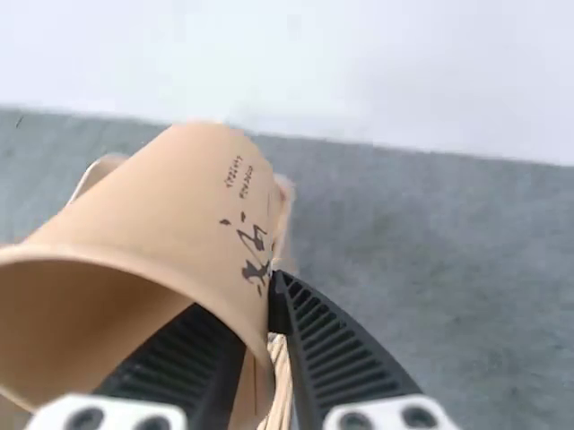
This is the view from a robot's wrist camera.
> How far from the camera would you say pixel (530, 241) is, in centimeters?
Maybe 42.3 cm.
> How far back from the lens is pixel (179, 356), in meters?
It's about 0.091 m away.
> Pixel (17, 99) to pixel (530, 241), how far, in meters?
The distance is about 0.662 m.
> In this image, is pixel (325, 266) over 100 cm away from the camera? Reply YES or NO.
NO
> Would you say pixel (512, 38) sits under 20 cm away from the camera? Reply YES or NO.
NO
